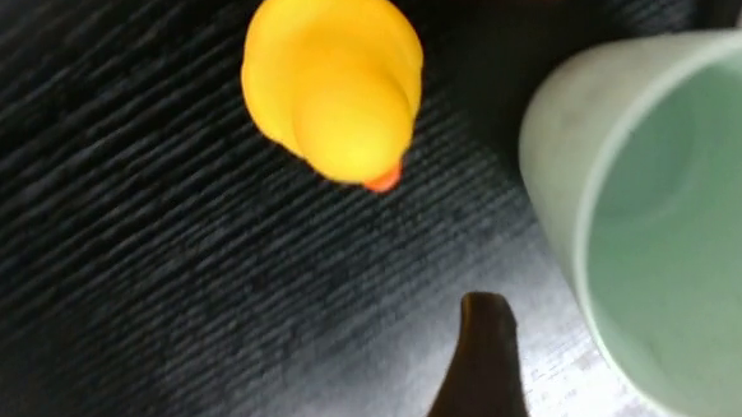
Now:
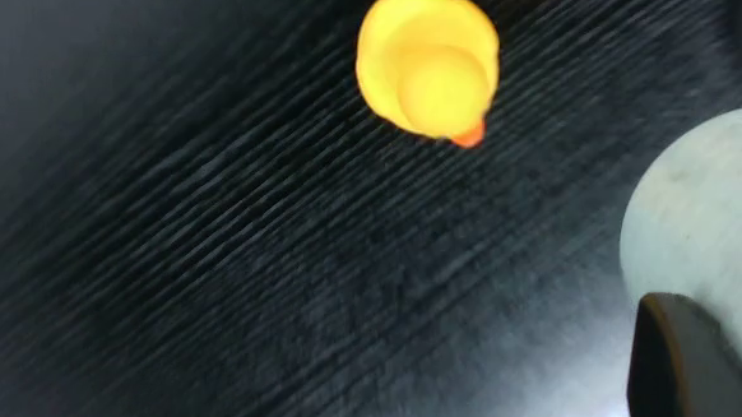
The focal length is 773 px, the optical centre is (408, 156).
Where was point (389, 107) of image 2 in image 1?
[282, 134]
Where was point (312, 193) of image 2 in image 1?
[178, 226]
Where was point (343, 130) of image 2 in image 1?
[222, 149]
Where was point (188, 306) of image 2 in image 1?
[6, 363]
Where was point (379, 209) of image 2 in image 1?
[263, 250]
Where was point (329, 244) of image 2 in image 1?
[196, 290]
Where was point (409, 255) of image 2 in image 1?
[299, 307]
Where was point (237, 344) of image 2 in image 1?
[71, 411]
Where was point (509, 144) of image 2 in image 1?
[430, 177]
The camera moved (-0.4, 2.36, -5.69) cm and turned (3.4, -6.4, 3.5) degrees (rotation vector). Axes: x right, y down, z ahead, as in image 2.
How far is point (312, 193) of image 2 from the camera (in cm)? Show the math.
Same point in image 1: (178, 226)
Lens distortion: small
Without the rotation = (178, 226) rotated by (-3.4, 6.4, -3.5) degrees = (274, 281)
Disparity in y = 281 - 193 = 88 px
Pixels from centre = 281 - 156 = 125 px
Depth = (focal length · move down - pixels from centre · move ahead) / disparity = (773 · 2.36 - 125 · (-5.69)) / 88 = (1824.28 - (-711.25)) / 88 = 2535.53 / 88 = 28.8 cm
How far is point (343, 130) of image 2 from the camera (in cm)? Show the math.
Same point in image 1: (222, 149)
Lens distortion: small
Without the rotation = (222, 149) rotated by (-3.4, 6.4, -3.5) degrees = (312, 203)
Disparity in y = 203 - 130 = 73 px
Pixels from centre = 203 - 156 = 47 px
Depth = (focal length · move down - pixels from centre · move ahead) / disparity = (773 · 2.36 - 47 · (-5.69)) / 73 = (1824.28 - (-267.43)) / 73 = 2091.71 / 73 = 28.7 cm
